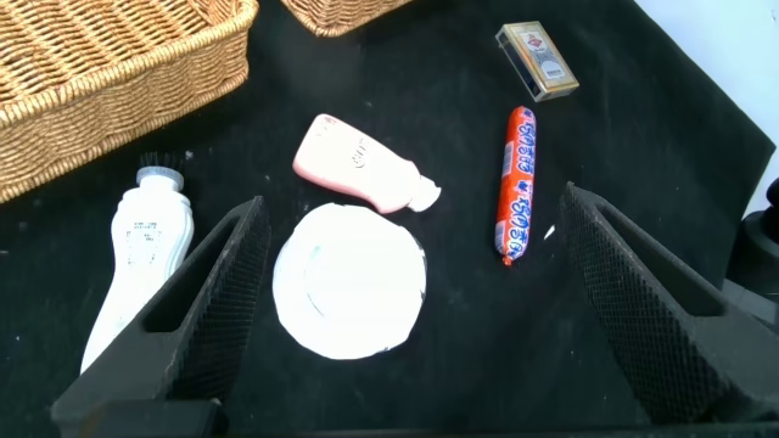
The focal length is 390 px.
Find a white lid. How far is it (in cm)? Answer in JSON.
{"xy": [429, 190], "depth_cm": 31.7}
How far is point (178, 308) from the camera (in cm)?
8.0
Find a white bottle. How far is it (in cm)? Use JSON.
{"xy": [152, 226], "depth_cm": 22.0}
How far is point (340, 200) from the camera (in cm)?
30.9
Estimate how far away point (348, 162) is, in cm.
29.3
